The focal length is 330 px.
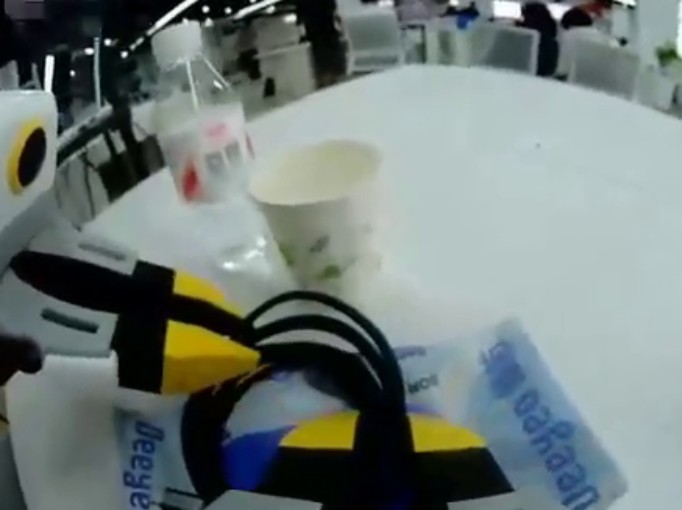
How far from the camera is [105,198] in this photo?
1.424m

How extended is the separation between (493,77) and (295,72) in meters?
3.919

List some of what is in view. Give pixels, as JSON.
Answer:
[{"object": "cable", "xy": [325, 322]}]

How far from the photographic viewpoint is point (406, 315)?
0.180 metres

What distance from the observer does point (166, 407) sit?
149 mm

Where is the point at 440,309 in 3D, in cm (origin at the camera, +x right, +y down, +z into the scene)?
(5.6, 3.1, 17.9)

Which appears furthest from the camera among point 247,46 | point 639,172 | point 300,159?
point 247,46

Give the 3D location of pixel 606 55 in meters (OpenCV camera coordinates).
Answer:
(1.437, -1.183, 1.165)

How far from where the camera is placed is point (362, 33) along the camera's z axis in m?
2.181

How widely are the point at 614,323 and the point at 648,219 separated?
15.2 centimetres

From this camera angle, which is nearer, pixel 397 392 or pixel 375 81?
pixel 397 392

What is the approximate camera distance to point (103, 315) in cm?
10.7

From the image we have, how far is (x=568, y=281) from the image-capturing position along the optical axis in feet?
0.567

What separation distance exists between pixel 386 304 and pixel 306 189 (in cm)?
8.1

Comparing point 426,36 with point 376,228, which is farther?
point 426,36

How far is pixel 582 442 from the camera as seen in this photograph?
0.081 m

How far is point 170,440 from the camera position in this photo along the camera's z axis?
0.434 ft

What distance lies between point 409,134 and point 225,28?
5.457 metres
